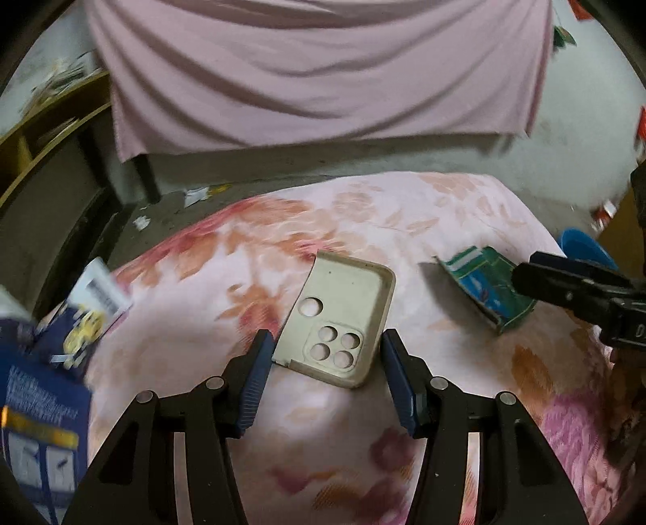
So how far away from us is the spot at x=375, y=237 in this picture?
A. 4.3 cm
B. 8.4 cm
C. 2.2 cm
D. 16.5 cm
D
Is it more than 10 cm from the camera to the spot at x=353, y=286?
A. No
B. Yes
B
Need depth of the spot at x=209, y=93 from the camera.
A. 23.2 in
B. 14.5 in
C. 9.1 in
A
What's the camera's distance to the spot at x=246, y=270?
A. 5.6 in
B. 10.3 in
A
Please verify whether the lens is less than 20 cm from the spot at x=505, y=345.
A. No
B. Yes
B
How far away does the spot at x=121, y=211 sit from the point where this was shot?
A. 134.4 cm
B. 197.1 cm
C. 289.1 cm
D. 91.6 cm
D
